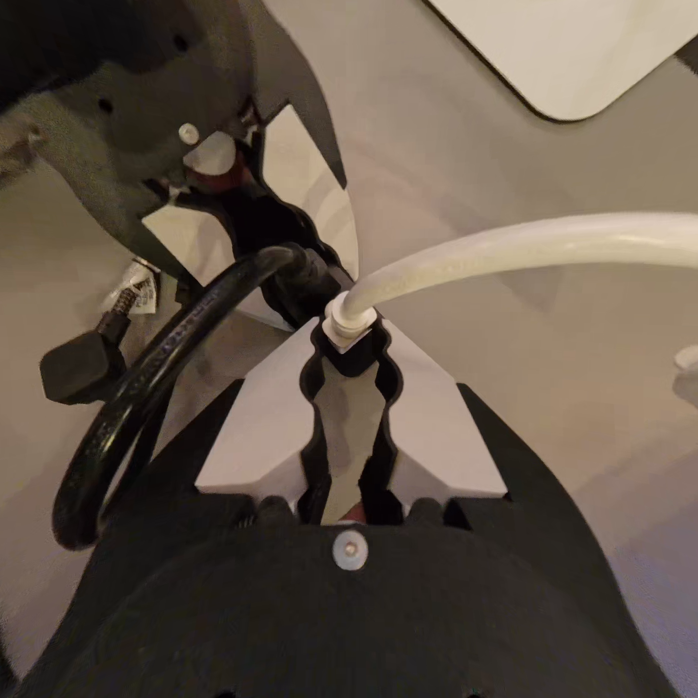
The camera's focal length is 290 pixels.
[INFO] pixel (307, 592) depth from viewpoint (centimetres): 4.5
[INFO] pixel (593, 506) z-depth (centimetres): 16.7
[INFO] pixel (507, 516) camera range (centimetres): 5.8
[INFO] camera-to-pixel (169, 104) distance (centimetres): 9.8
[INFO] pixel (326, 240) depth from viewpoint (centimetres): 15.2
